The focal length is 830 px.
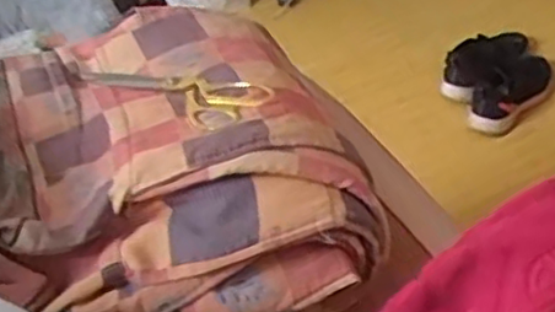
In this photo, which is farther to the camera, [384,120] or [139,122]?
[384,120]

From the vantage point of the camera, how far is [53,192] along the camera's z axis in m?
0.74

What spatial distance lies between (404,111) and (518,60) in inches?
10.72

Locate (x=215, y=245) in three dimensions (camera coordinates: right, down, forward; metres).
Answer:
(-0.047, 0.068, 0.637)

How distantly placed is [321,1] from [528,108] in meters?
0.66

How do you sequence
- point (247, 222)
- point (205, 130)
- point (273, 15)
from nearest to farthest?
point (247, 222) → point (205, 130) → point (273, 15)

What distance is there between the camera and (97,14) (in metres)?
2.07

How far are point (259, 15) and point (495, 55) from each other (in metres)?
0.68

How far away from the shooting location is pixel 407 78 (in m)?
1.78

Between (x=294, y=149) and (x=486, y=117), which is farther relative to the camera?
(x=486, y=117)

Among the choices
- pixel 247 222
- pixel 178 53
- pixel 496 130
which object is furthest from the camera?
pixel 496 130

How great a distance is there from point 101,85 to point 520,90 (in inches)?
40.99

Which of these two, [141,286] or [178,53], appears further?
[178,53]

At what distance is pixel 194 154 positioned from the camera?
661 mm

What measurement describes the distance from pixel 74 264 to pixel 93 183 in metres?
0.07

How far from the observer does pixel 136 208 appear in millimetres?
658

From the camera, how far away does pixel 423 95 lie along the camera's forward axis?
1722 mm

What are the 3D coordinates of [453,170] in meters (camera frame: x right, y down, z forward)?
(0.340, 0.027, 1.592)

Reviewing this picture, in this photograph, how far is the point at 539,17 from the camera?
1828 mm

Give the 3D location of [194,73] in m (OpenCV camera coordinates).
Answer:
(-0.082, -0.082, 0.836)

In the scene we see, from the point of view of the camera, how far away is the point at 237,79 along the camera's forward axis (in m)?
0.80

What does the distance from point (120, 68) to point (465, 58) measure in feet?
3.24

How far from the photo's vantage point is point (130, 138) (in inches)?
29.73
